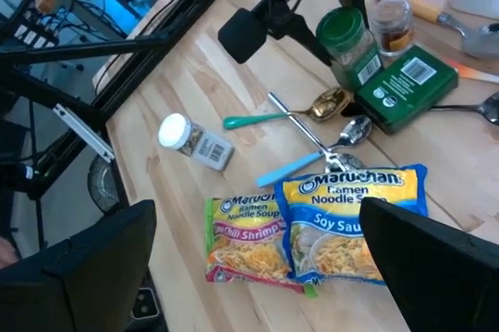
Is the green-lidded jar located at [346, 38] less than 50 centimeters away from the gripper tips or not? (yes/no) yes
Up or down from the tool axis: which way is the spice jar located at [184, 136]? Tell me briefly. The gripper should go down.
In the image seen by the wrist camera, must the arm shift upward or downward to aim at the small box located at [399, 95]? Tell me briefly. In the picture, up.
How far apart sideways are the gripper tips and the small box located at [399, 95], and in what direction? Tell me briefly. 15.7 centimeters right.
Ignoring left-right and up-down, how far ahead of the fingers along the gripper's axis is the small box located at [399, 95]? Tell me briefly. 21.9 centimeters in the pointing direction.
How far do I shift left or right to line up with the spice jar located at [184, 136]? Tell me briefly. Looks like 7.5 centimeters left.
